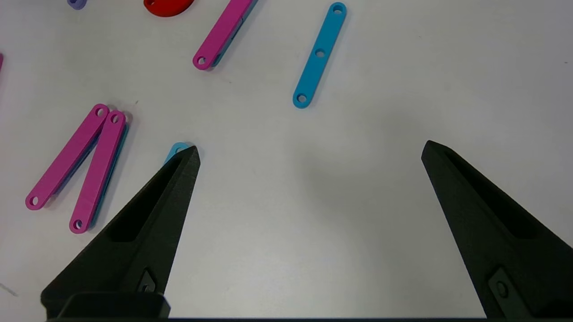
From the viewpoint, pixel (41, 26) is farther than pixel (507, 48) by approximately 7 cm.
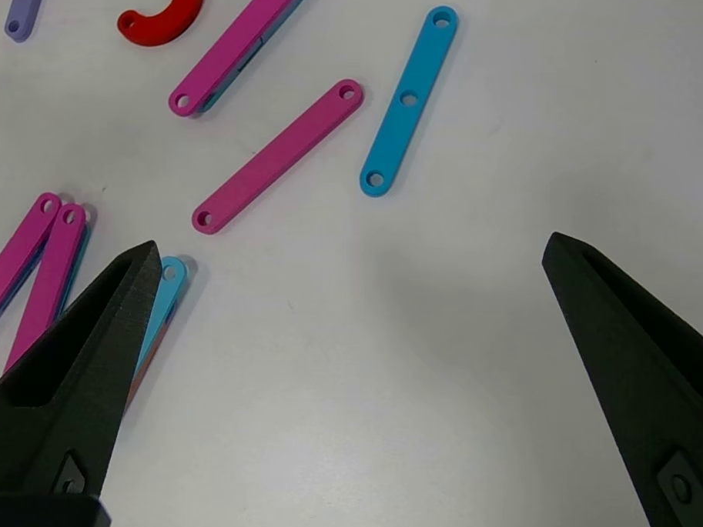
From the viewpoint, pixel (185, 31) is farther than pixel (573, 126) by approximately 5 cm.
